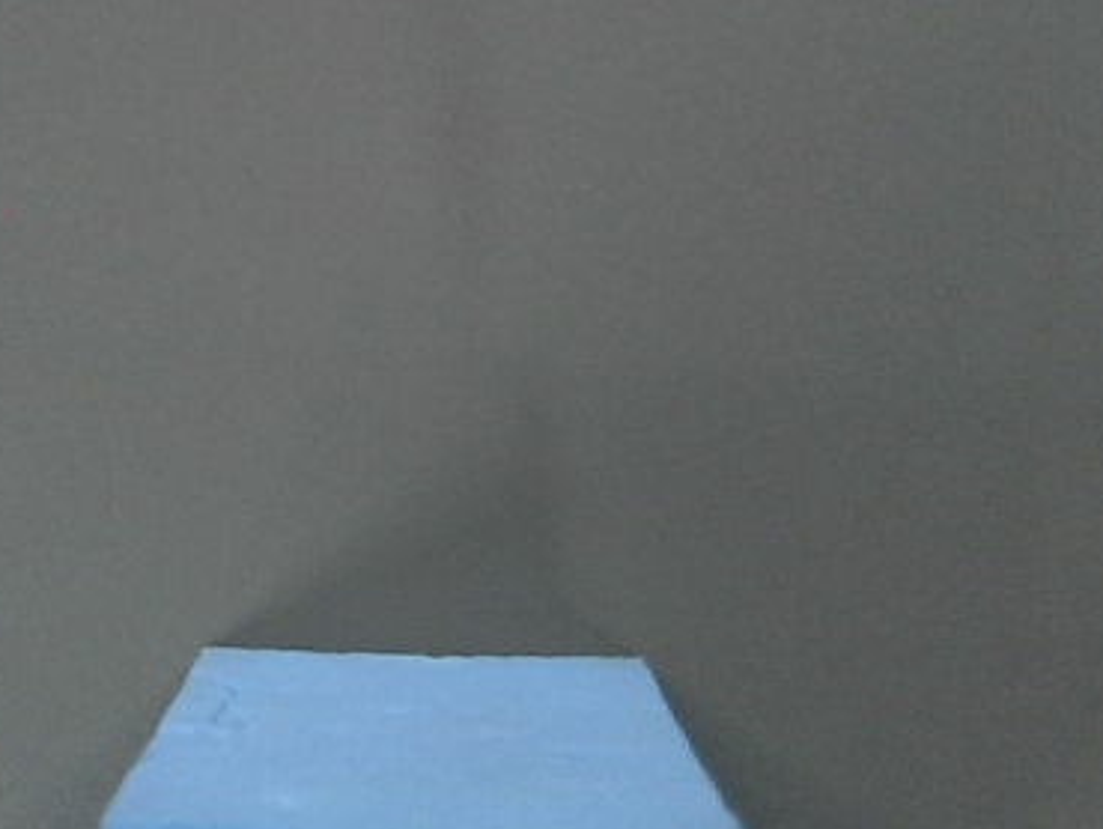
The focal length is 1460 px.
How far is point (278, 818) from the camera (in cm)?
12.7
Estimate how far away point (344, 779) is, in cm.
13.8
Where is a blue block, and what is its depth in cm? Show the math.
Position in the image: (326, 809)
Edge pixels: (111, 809), (725, 809)
Span in pixels = 725 − 111 = 614 px
Physical span ≈ 5.6 cm
Distance = focal length × physical span ÷ span in pixels = 1460 × 5.6 ÷ 614 = 13.3 cm
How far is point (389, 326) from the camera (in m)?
0.185
